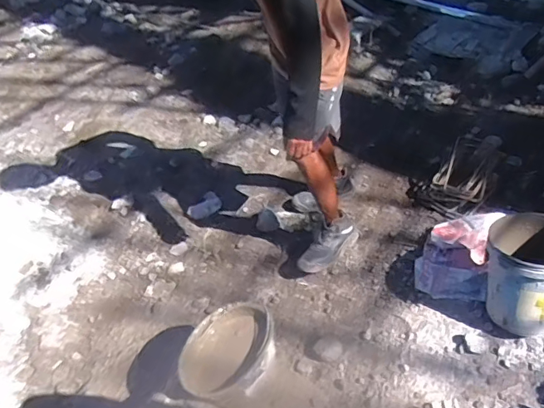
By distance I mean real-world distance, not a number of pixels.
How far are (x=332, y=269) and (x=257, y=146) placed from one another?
1095 mm

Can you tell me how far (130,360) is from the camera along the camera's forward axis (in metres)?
1.922

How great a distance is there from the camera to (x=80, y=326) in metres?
2.125

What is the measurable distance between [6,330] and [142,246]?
1.999 ft

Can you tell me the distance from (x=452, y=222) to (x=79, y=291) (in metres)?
1.679

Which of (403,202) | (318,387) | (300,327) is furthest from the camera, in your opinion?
(403,202)

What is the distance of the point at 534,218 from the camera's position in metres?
1.565

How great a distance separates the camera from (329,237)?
1.921m

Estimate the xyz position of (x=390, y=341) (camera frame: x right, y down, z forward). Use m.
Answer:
(0.439, 0.510, 1.692)

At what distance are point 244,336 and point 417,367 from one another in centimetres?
61.1

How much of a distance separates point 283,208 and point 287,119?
0.997 metres

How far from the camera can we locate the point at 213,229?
236.6cm

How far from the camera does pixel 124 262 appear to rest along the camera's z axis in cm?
234.1

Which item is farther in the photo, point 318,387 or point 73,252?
point 73,252

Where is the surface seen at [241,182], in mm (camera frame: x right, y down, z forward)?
(-140, -104, 2547)

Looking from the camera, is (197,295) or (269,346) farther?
(197,295)

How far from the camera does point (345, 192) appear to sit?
2345 millimetres

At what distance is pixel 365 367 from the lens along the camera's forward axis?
1.640 meters

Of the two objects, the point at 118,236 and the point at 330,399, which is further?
the point at 118,236

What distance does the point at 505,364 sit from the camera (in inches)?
59.65

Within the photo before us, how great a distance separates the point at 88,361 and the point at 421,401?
1.276 metres

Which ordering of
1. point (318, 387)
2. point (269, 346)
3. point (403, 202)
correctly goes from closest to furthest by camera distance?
point (269, 346) → point (318, 387) → point (403, 202)

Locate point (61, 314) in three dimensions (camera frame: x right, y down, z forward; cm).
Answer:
(-85.3, 47.2, 219.7)
